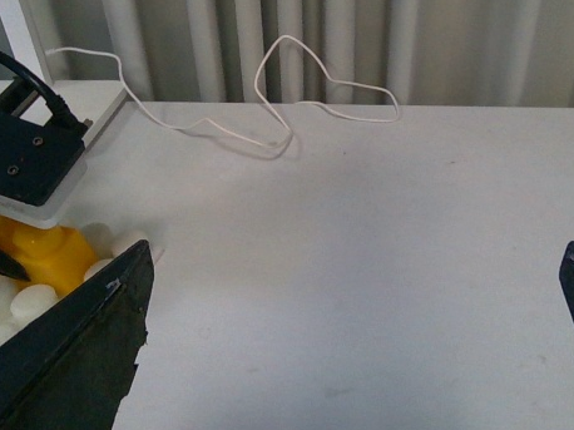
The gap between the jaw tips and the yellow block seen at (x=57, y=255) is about 271 millimeters.
